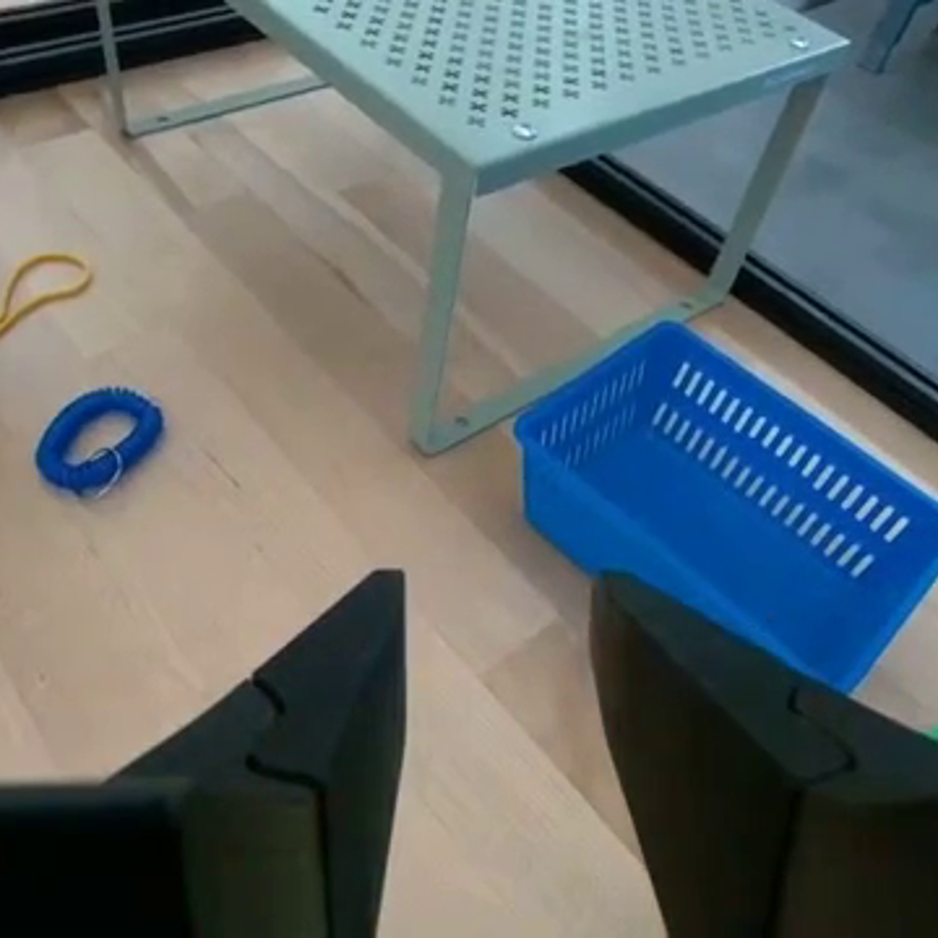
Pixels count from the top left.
The gripper lines up with the blue basket seen at x=702, y=491 by moving to the right.
Horizontally, the blue coil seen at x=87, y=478 falls on this side of the gripper in the photo: left
